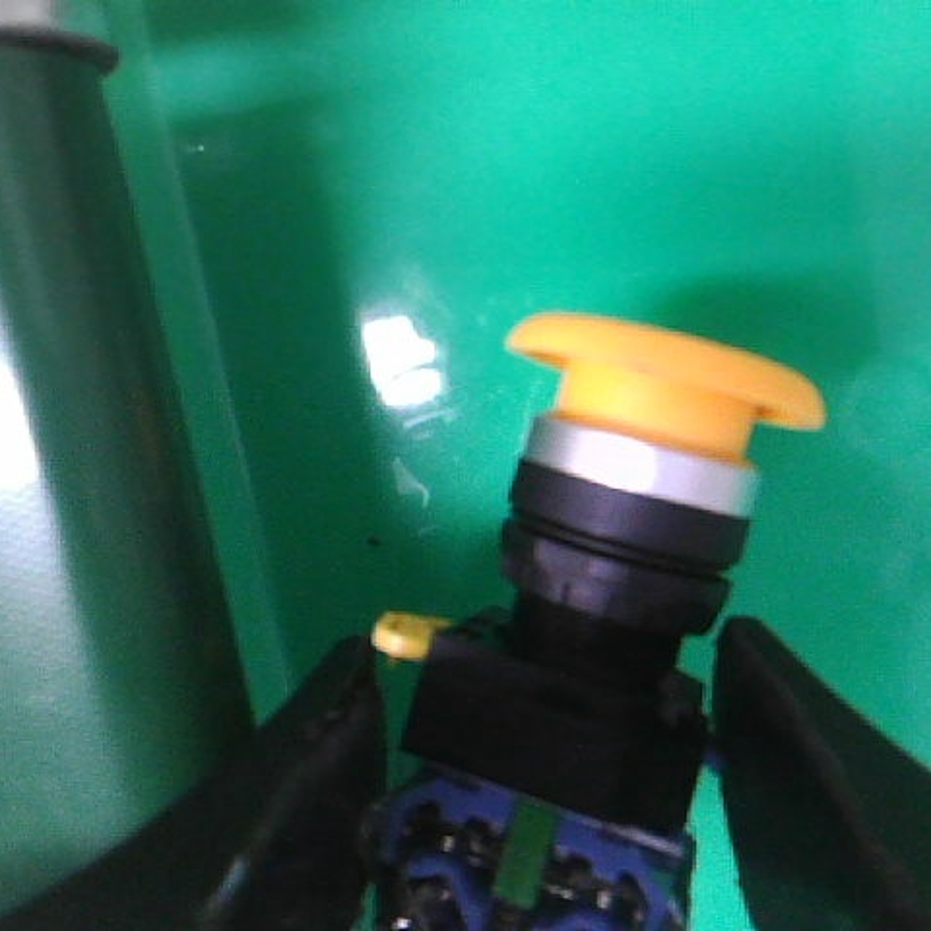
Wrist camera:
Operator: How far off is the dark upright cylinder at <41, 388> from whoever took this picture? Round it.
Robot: 4 inches
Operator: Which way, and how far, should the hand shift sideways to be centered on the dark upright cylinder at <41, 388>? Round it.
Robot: 2 inches to the left
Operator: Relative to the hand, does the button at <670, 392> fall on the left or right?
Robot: right
